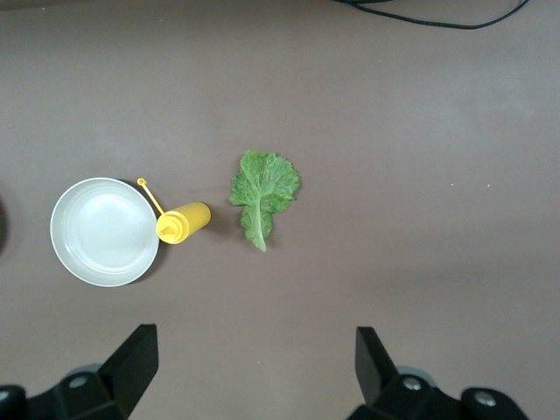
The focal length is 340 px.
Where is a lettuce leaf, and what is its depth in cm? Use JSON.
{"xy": [265, 184], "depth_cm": 58.9}
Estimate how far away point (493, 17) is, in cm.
56.5
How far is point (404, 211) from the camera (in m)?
0.60
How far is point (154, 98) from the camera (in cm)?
59.6
